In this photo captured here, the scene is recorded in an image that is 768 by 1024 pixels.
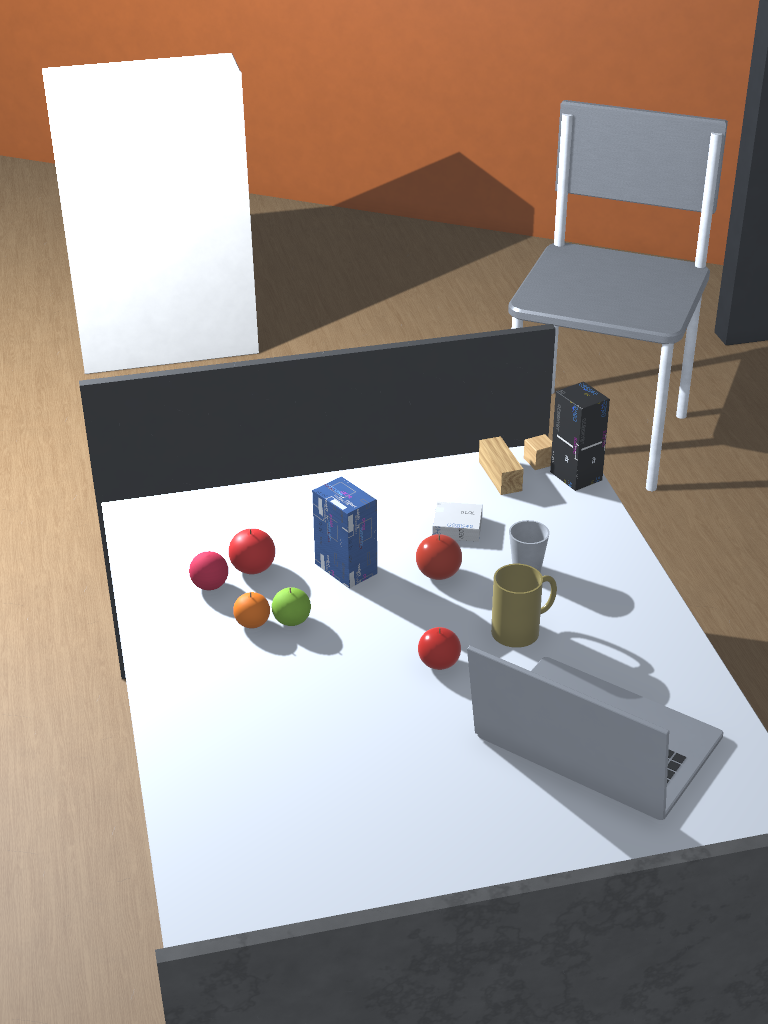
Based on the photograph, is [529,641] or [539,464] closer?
[529,641]

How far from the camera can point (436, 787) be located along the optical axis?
218.3 centimetres

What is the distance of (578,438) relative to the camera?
2735 millimetres

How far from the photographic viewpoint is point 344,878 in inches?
80.54

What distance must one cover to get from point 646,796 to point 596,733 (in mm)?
121

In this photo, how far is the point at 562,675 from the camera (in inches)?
93.02

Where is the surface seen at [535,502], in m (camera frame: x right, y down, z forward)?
(0.280, -0.018, 2.771)

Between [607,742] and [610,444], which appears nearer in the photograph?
[607,742]

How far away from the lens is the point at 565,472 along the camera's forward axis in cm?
280.7

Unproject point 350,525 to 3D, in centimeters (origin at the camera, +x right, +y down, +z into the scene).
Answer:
(-5.6, 2.2, 249.3)

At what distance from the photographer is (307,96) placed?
16.933 ft

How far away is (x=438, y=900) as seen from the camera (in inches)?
71.39

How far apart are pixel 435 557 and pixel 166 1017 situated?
38.25 inches

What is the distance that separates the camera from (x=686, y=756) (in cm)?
221.5

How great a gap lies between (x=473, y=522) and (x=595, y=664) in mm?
396

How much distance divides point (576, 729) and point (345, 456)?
114.1 cm

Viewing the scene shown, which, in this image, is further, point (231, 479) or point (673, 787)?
point (231, 479)
